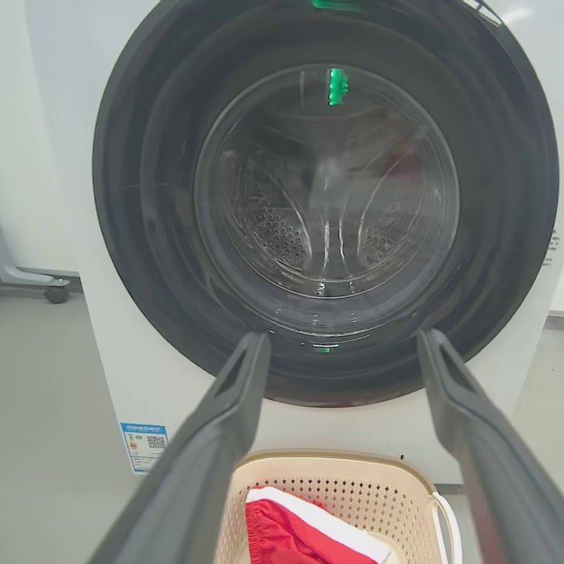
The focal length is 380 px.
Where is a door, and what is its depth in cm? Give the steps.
Pixel: (516, 196)
Edge pixels: (95, 203), (557, 203)
Apparent span = 557 − 95 = 462 px
True span ≈ 41.7 cm
Distance = focal length × true span ÷ apparent span = 380 × 41.7 ÷ 462 = 34.3 cm
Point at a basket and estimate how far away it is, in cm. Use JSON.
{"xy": [336, 471], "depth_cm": 49.4}
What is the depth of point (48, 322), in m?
0.849
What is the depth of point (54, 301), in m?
0.922
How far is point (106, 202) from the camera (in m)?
0.351
